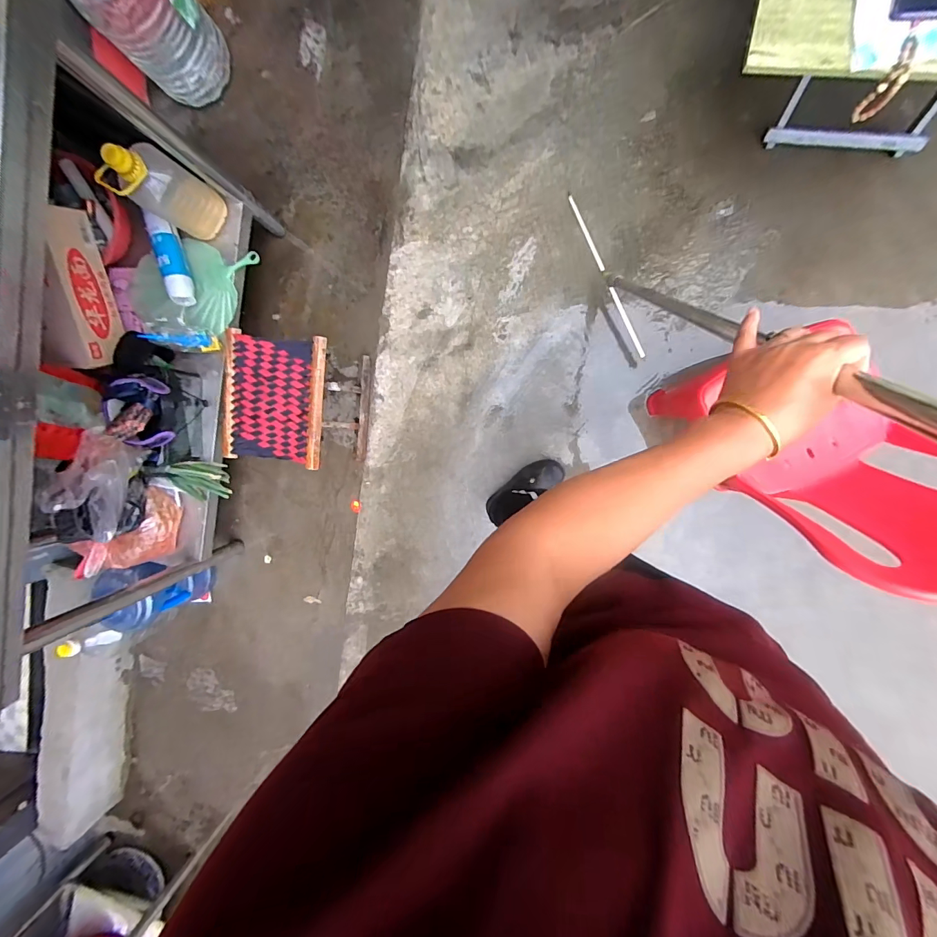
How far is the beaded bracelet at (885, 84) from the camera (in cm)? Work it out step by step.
Opposite edges: (917, 37), (854, 125)
Actual size: about 17.3 cm
Size in pixels = sqrt((917 - 854)^2 + (125 - 37)^2) = 108 px
Focal length: about 420 px
Depth = focal length * actual size / size in pixels = 420 * 17.3 / 108 = 67.3 cm
